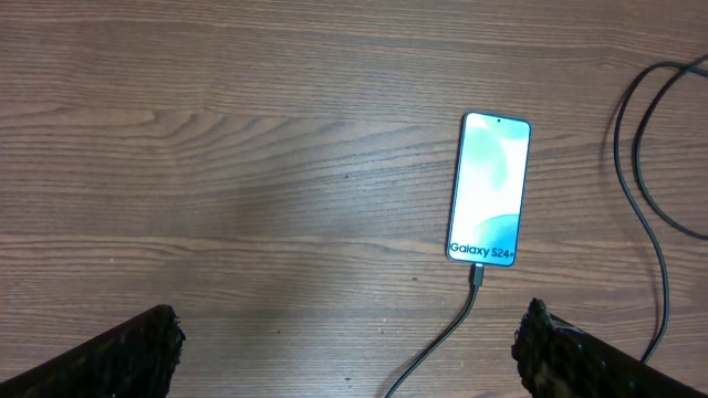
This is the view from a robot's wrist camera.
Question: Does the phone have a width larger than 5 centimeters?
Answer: yep

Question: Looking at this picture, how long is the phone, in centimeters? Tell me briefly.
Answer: It's about 15.7 centimeters long.

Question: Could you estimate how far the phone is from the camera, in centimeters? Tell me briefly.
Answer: Looks like 38.1 centimeters.

